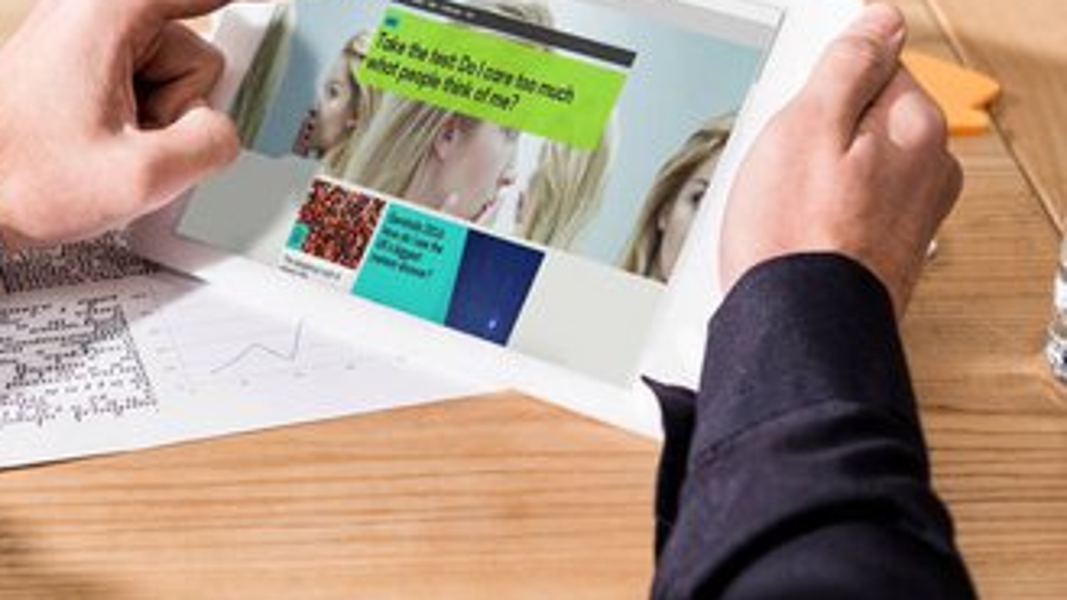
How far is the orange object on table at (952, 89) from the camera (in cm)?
118.3
